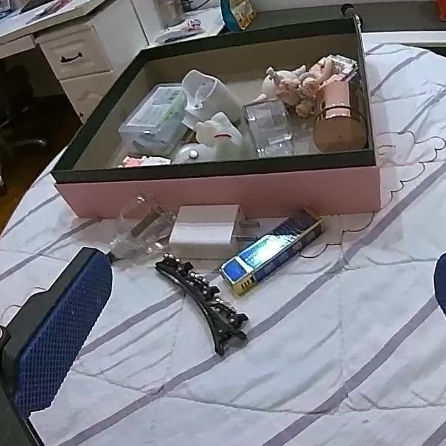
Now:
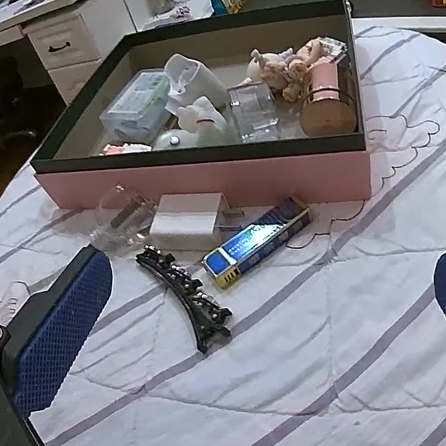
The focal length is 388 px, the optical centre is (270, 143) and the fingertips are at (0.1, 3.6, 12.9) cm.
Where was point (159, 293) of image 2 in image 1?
[178, 300]
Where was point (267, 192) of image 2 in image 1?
[281, 204]
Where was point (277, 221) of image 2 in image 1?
[291, 232]
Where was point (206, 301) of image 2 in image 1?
[223, 307]
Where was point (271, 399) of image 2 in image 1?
[285, 399]
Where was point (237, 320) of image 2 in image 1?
[253, 324]
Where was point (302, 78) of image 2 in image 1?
[315, 95]
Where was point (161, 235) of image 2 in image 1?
[180, 244]
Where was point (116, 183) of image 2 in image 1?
[137, 194]
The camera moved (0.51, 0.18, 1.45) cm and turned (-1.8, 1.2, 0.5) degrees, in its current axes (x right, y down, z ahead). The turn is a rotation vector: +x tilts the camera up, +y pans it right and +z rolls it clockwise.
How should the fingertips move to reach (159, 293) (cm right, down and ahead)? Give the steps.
Same point in image 1: (178, 300)
Lens distortion: too large to triangulate
Depth ≈ 23.6 cm
Right of the camera ≈ -7.4 cm
Down from the camera ≈ 9.9 cm
Offset = (right, down, depth) - fingertips = (-7.4, 9.9, 23.6) - (0.1, 3.6, 12.9) = (-7.5, 6.3, 10.7) cm
Is that point where the fingertips would close? no
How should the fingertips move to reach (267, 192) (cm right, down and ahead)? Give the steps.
Same point in image 1: (281, 204)
Lens distortion: small
With the camera's turn undone = (281, 204) rotated by (1.8, -1.2, -0.5) degrees = (273, 191)
Disparity in x = 273 - 267 = 6 px, too small to triangulate
Depth ≈ 26.9 cm
Right of the camera = (x - centre x) * depth / focal length = (267 - 270) * 26.9 / 388 = -0.2 cm
Down from the camera = (y - centre y) * depth / focal length = (192 - 143) * 26.9 / 388 = 3.4 cm
Offset = (right, down, depth) - fingertips = (-0.2, 3.4, 26.9) - (0.1, 3.6, 12.9) = (-0.3, -0.2, 14.0) cm
Is that point where the fingertips would close? no
